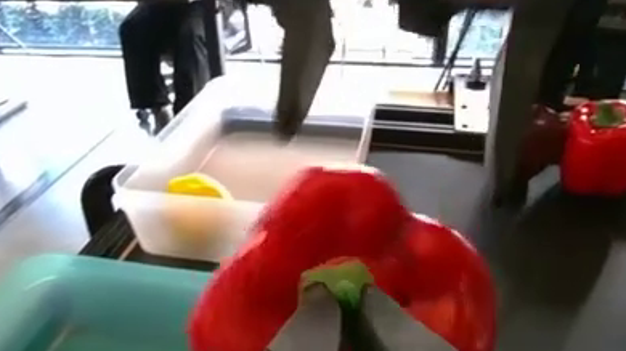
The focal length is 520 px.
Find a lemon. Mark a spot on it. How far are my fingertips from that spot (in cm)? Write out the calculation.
Where the fingertips would meet: pixel (350, 307), depth ≈ 11.0 cm
Lemon: pixel (198, 186), depth ≈ 42.8 cm
Forward = object depth - fingertip depth = 42.8 - 11.0 = 31.8 cm
Right of the fingertips ≈ -9.5 cm
Down from the fingertips ≈ -4.4 cm
Distance = √(forward² + right² + down²) = √(31.8² + (-9.5)² + (-4.4)²) = 33.5 cm
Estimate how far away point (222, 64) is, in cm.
219.1
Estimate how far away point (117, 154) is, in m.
2.403
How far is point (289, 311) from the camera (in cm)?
11.5
